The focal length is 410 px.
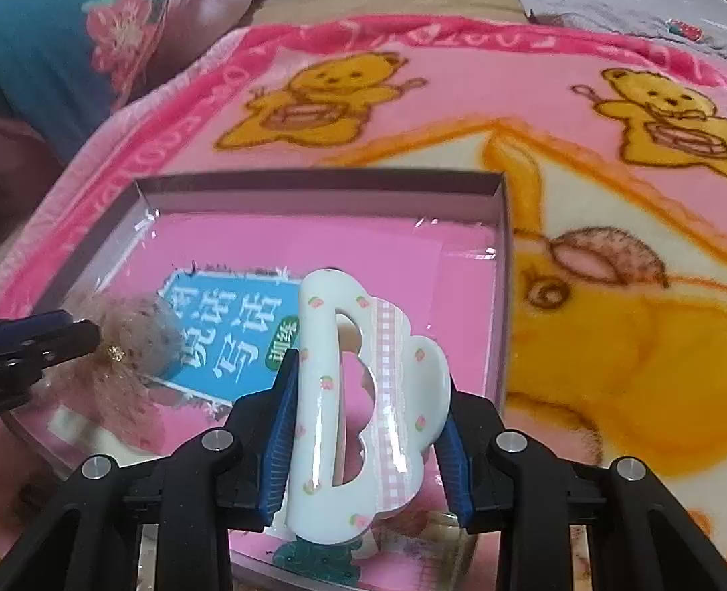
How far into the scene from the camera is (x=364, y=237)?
0.261 metres

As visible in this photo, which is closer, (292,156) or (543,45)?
(292,156)

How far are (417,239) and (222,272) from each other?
0.428ft

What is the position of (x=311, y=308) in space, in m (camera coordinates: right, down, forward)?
(-0.015, 0.004, 0.118)

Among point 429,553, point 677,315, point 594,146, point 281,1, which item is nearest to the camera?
point 429,553

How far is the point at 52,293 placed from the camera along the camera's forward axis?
24.5 centimetres

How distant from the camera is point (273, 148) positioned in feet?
1.158

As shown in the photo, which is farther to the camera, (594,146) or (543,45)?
(543,45)

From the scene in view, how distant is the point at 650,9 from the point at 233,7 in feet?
2.709

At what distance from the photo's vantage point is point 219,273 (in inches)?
10.43

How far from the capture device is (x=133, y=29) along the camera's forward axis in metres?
0.391

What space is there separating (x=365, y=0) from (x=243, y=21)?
0.295m

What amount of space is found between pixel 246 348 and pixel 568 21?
0.586m

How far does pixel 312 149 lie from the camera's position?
1.106 feet

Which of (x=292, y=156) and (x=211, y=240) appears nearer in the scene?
(x=211, y=240)

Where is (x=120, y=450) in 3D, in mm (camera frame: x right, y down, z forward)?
(-138, 92, 194)

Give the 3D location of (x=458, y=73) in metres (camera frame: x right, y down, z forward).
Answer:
(0.103, -0.235, 0.386)

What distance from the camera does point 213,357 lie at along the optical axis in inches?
8.74

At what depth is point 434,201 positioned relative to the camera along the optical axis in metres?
0.249

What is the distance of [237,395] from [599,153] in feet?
1.021

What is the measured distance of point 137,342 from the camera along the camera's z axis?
8.16 inches

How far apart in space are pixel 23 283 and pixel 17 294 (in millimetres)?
13

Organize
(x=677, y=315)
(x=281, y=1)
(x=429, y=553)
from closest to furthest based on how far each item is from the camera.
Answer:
(x=429, y=553) → (x=677, y=315) → (x=281, y=1)
